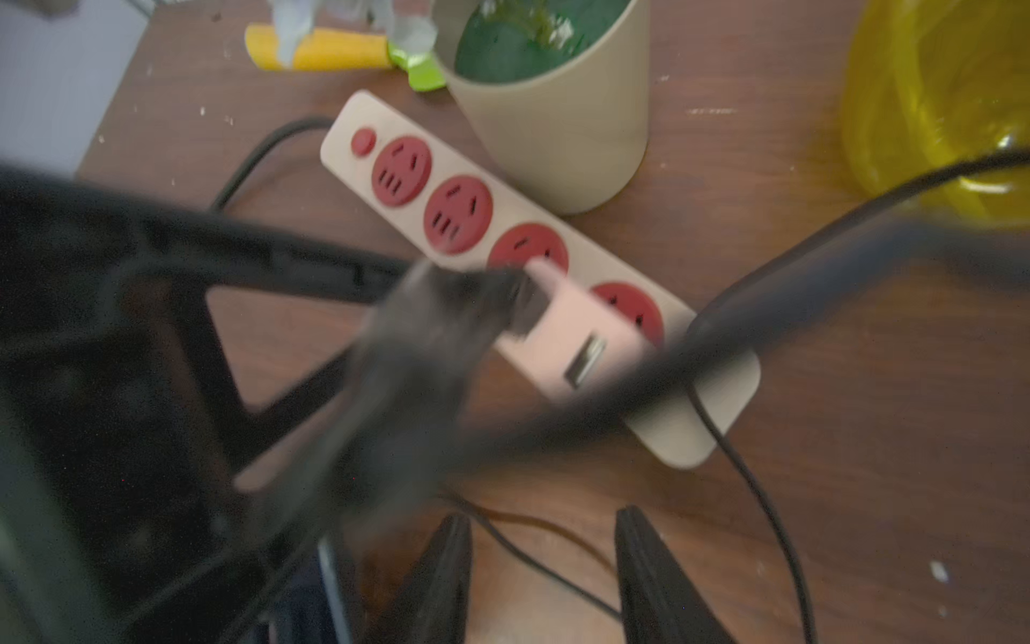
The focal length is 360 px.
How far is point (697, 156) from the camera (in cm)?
17.6
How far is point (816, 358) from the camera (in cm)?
13.8
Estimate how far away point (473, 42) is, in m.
0.15
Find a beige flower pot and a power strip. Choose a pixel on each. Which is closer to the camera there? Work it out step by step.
Beige flower pot: pixel (559, 126), depth: about 14.3 cm
Power strip: pixel (470, 222), depth: about 16.7 cm
Compare the depths: 14.3 < 16.7
Answer: beige flower pot
